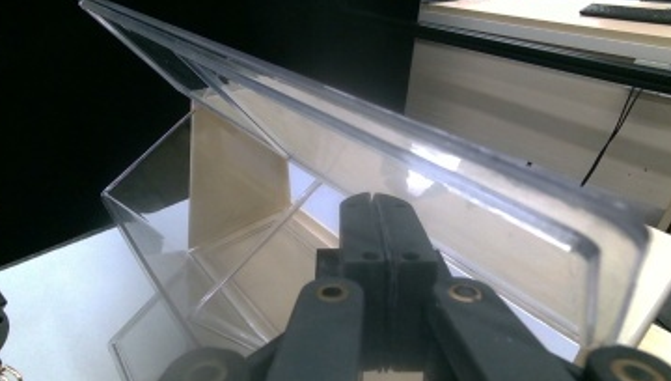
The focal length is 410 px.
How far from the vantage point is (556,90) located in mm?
1382

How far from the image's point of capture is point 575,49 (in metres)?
1.26

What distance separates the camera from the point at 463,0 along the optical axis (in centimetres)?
167.2

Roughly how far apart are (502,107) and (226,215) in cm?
144.7

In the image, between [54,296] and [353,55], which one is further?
[353,55]

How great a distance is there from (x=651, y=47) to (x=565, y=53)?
36.8 cm

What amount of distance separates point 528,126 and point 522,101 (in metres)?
0.09

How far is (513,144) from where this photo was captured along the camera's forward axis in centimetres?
156.9

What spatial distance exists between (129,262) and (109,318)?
8.8 centimetres

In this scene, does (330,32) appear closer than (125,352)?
No

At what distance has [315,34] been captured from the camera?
3.826ft

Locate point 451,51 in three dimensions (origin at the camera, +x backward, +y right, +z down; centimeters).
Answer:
(-160.0, 45.7, -54.5)

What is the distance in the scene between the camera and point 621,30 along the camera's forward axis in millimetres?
1224

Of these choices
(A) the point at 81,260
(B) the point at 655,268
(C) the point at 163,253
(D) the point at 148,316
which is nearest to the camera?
(B) the point at 655,268

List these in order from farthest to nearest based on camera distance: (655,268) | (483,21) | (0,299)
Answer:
(483,21), (0,299), (655,268)

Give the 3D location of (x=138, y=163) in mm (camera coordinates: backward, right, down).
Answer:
(-260, -126, -17)

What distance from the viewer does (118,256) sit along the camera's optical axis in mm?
511

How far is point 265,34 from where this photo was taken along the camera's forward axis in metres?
1.06

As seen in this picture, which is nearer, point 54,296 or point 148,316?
point 148,316

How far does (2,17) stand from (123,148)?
1.048 ft

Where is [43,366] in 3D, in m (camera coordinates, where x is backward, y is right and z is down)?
(-0.381, -0.279, 0.169)

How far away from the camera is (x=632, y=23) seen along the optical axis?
51.34 inches

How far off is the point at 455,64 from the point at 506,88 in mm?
223
